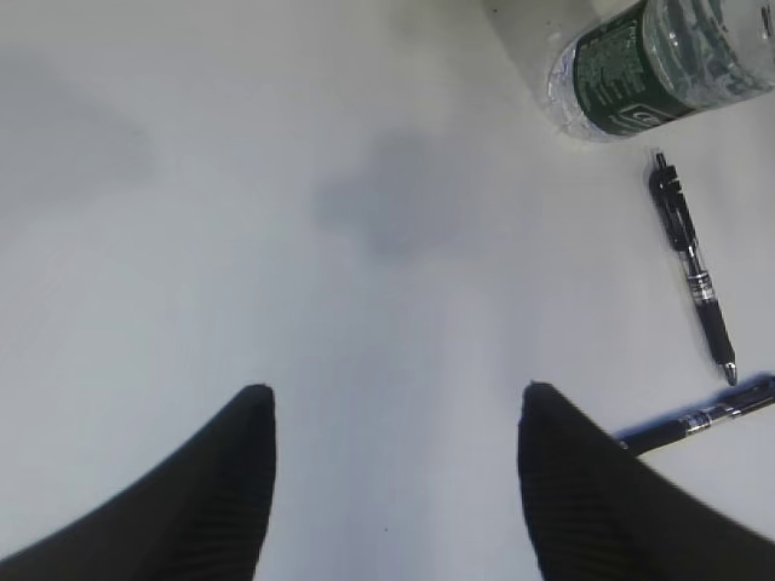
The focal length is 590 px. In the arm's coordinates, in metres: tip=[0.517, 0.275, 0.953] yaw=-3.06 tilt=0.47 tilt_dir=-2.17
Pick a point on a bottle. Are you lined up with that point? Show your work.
Bottle: at (669, 61)
Going straight down, the gripper lands at: (284, 332)
Gap right in the image ≈ 0.147 m
Gap up in the image ≈ 0.119 m
Image right, in the arm's axes = (cos(yaw), sin(yaw)) = (cos(-3.06), sin(-3.06)) = (-0.997, -0.082)
Image up, in the arm's axes = (-sin(yaw), cos(yaw)) = (0.082, -0.997)
Move = gap right * image right + gap up * image up = 0.147 * (-0.997, -0.082) + 0.119 * (0.082, -0.997) = (-0.137, -0.131) m
Goal = tip + move = (0.517, 0.275) + (-0.137, -0.131) = (0.380, 0.144) m
Distance to move = sqrt((-0.137)^2 + (-0.131)^2) = 0.190 m
Lined up (within 0.02 m)? 0.190 >= 0.02, so no
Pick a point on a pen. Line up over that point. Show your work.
Pen: at (662, 184)
Going straight down, the gripper lands at: (284, 332)
Gap right in the image ≈ 0.217 m
Gap up in the image ≈ 0.081 m
Image right, in the arm's axes = (cos(yaw), sin(yaw)) = (cos(-3.06), sin(-3.06)) = (-0.997, -0.082)
Image up, in the arm's axes = (-sin(yaw), cos(yaw)) = (0.082, -0.997)
Move = gap right * image right + gap up * image up = 0.217 * (-0.997, -0.082) + 0.081 * (0.082, -0.997) = (-0.210, -0.099) m
Goal = tip + move = (0.517, 0.275) + (-0.210, -0.099) = (0.307, 0.176) m
Distance to move = sqrt((-0.210)^2 + (-0.099)^2) = 0.232 m
Lined up to begin with (within 0.02 m)? 0.232 >= 0.02, so no
